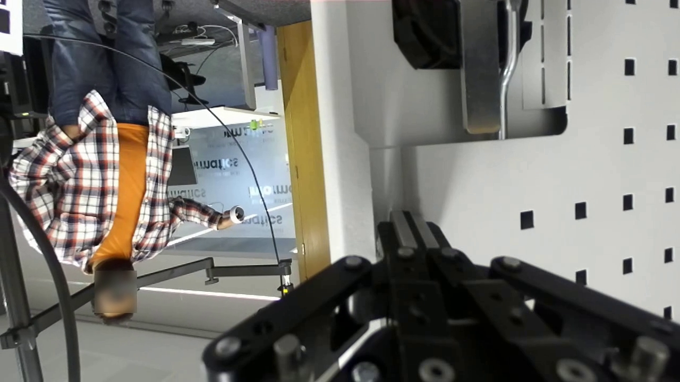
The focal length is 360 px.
From the camera's point of view, is the surface at (270, 259) or the yellowish wooden panel at (305, 148) farther away? surface at (270, 259)
What's the camera depth reading for the surface at (298, 259) (m)? Just the number. 3.46
which one closer to camera, the surface at (299, 124) or the surface at (192, 288)? surface at (299, 124)
